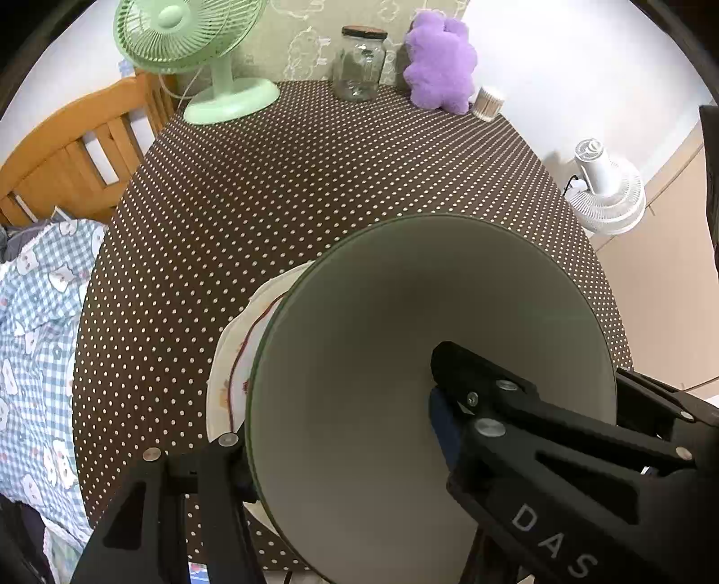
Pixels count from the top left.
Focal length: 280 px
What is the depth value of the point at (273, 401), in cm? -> 6.9 cm, roughly.
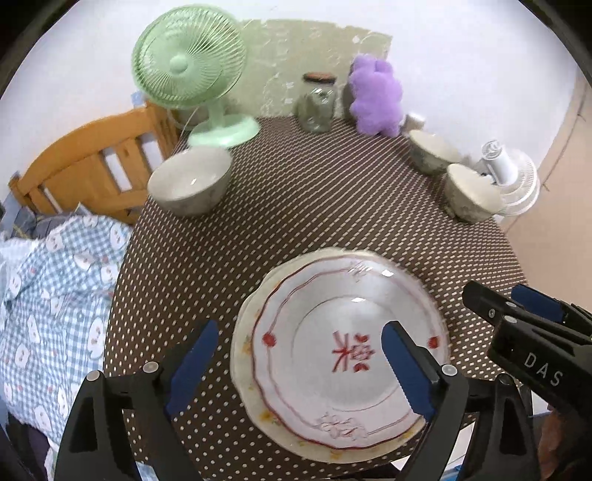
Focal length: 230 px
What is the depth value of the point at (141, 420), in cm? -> 4.2 cm, roughly.
